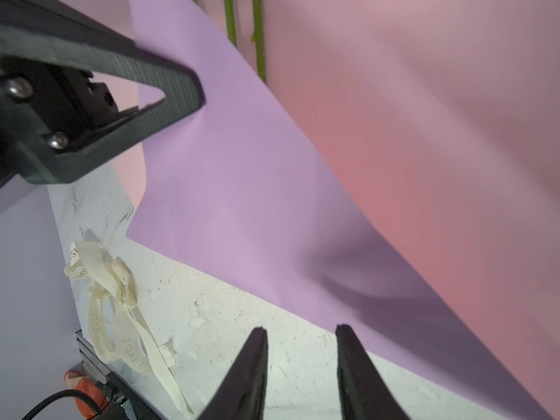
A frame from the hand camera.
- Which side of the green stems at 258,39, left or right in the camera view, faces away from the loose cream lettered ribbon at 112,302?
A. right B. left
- A.
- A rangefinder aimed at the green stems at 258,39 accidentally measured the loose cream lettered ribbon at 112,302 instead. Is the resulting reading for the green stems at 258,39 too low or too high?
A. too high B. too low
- A.
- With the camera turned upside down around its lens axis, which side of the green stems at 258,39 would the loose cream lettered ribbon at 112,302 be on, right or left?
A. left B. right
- B.
